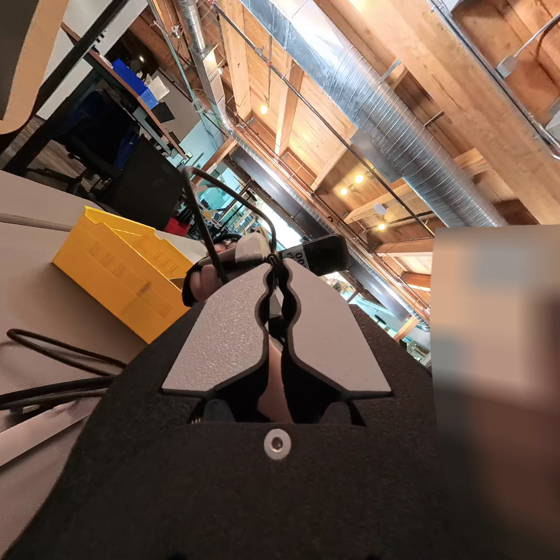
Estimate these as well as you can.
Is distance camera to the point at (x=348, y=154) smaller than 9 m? Yes.
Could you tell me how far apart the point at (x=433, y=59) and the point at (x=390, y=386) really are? ~2.65 m.
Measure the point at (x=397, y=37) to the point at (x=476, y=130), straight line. ~0.96 m.
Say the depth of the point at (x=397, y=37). ~1.82 m.
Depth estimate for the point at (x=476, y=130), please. ~1.93 m.
